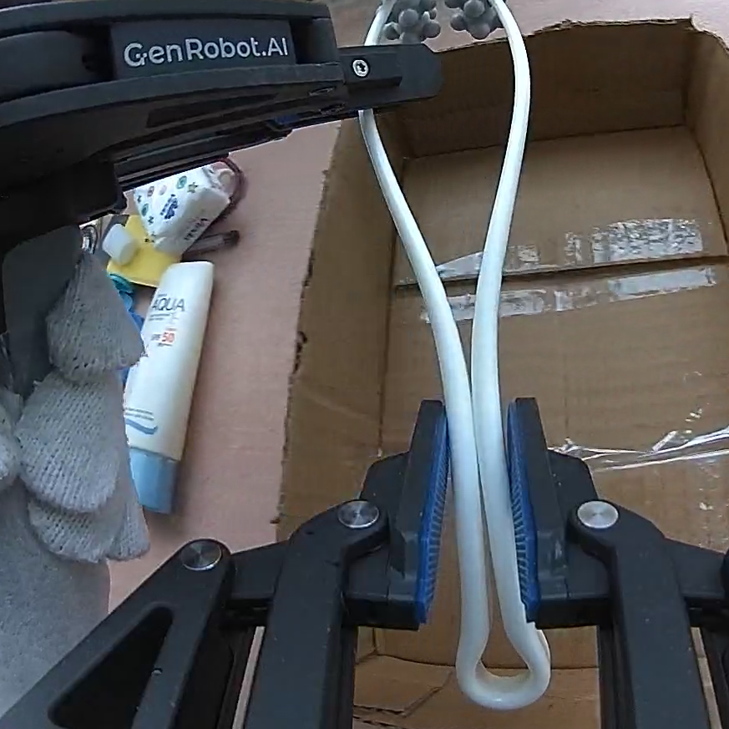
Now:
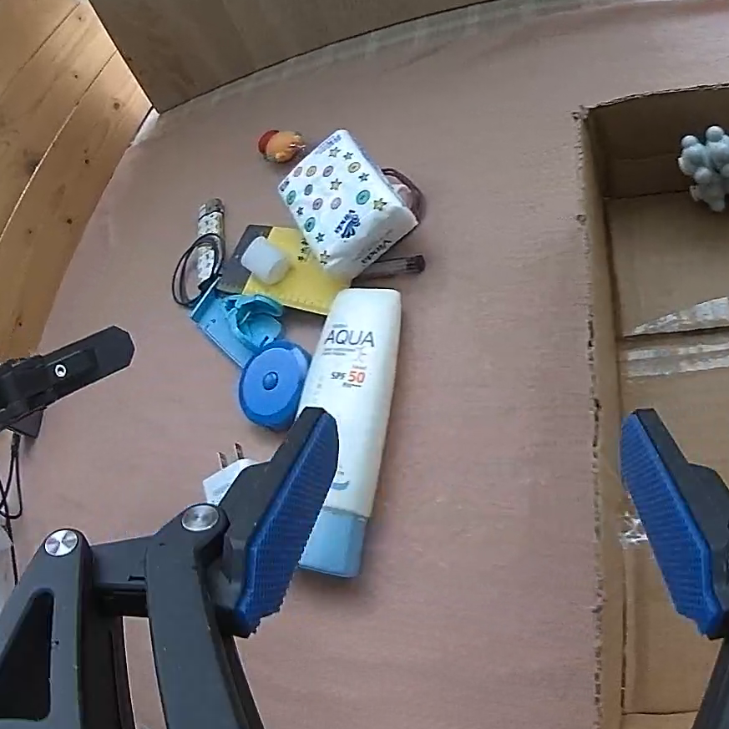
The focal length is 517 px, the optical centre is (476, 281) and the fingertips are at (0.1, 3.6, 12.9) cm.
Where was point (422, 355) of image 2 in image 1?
[231, 319]
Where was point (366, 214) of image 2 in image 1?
[182, 196]
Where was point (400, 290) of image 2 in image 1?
[215, 262]
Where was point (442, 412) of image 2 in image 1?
[242, 367]
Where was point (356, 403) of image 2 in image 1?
[166, 360]
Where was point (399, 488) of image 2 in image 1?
[205, 435]
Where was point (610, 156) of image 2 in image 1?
[401, 117]
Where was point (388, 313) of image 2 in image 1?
[200, 282]
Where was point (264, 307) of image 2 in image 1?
[119, 285]
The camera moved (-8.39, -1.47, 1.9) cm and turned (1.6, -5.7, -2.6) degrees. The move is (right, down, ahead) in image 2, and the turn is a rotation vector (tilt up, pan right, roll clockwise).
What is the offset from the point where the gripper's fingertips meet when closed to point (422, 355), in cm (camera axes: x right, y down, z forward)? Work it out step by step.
Same point in image 1: (231, 319)
Lens distortion: too large to triangulate
Depth by eye ~ 25.5 cm
Right of the camera = (x - centre x) * depth / focal length = (422 - 476) * 25.5 / 517 = -2.7 cm
Down from the camera = (y - centre y) * depth / focal length = (355 - 281) * 25.5 / 517 = 3.6 cm
From the fingertips = (right, down, depth) - fingertips = (-2.7, 3.6, 25.5) - (0.1, 3.6, 12.9) = (-2.8, 0.0, 12.6) cm
Between the fingers? no
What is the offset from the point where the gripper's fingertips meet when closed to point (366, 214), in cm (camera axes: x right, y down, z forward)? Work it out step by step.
Same point in image 1: (182, 196)
Lens distortion: too large to triangulate
Depth by eye ~ 25.9 cm
Right of the camera ~ -5.6 cm
Down from the camera ~ -3.5 cm
From the fingertips = (right, down, depth) - fingertips = (-5.6, -3.5, 25.9) - (0.1, 3.6, 12.9) = (-5.7, -7.1, 13.0) cm
Between the fingers? no
